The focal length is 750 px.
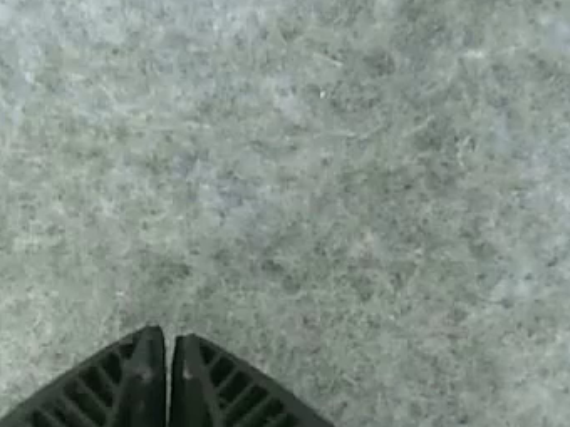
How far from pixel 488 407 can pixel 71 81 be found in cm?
9.6

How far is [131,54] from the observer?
0.14 metres

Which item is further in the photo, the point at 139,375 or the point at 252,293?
the point at 252,293

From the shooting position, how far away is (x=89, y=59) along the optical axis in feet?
0.44

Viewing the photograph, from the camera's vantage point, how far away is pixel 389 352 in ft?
0.46

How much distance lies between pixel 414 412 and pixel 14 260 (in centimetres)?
7.7

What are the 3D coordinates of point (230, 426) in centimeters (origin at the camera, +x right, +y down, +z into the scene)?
(-0.8, 3.0, 10.4)

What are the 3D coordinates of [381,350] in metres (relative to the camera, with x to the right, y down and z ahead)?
(0.017, 0.025, 0.138)

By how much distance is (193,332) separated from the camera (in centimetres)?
13.3

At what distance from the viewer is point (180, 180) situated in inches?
5.34

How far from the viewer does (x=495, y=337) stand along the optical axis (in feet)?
0.47

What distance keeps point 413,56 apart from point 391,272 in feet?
0.13

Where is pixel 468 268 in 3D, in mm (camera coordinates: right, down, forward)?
(34, 10, 143)

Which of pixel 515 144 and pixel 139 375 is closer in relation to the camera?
pixel 139 375

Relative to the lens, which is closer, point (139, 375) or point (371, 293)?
point (139, 375)

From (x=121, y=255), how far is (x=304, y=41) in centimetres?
5.2

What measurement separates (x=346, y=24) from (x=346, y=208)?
35mm

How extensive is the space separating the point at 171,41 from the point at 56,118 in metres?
0.03

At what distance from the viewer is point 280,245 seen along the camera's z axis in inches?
5.41

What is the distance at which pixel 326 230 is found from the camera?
0.456 feet

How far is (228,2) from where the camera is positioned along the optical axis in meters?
0.14
